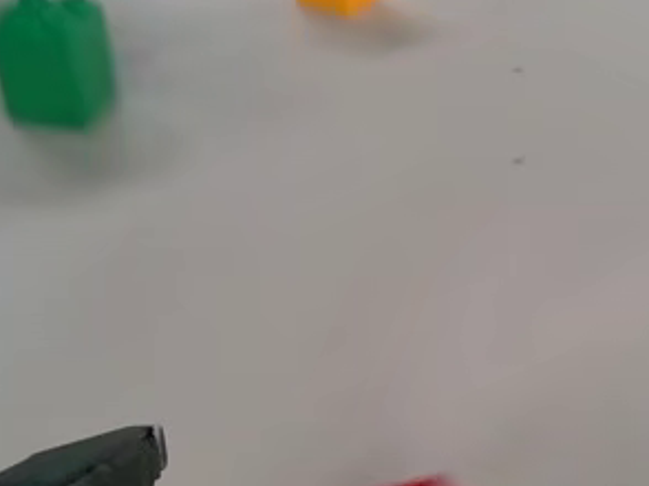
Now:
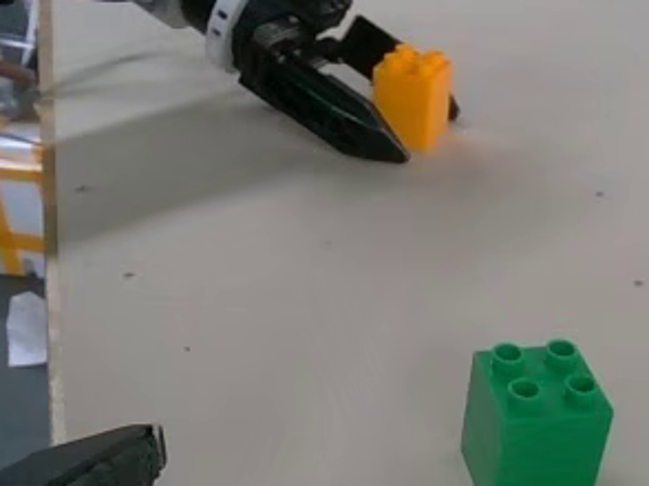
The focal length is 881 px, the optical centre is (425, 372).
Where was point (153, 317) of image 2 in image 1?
[7, 162]
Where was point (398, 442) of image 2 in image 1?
[197, 295]
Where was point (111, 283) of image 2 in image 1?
out of view
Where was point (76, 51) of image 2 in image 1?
out of view
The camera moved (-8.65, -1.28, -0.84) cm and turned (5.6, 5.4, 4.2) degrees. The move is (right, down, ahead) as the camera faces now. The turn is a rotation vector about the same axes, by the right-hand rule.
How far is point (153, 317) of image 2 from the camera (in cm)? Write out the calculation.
Same point in image 1: (7, 162)
Lens distortion: small
Corrected for the turn = (7, 162) rotated by (-5.6, -5.4, -4.2) degrees = (-103, 278)
Disparity in x = -103 - 153 = -256 px
Pixels from centre = -103 - 425 = -528 px
Depth = (focal length * move right - pixels from centre * move ahead) / disparity = (881 * (-8.65) - (-528) * (-0.84)) / (-256) = (-7620.65 - 443.52) / (-256) = -8064.17 / (-256) = 31.5 cm
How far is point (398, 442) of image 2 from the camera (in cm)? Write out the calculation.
Same point in image 1: (197, 295)
Lens distortion: small
Corrected for the turn = (197, 295) rotated by (-5.6, -5.4, -4.2) degrees = (105, 401)
Disparity in x = 105 - 398 = -293 px
Pixels from centre = 105 - 425 = -320 px
Depth = (focal length * move right - pixels from centre * move ahead) / disparity = (881 * (-8.65) - (-320) * (-0.84)) / (-293) = (-7620.65 - 268.8) / (-293) = -7889.45 / (-293) = 26.9 cm
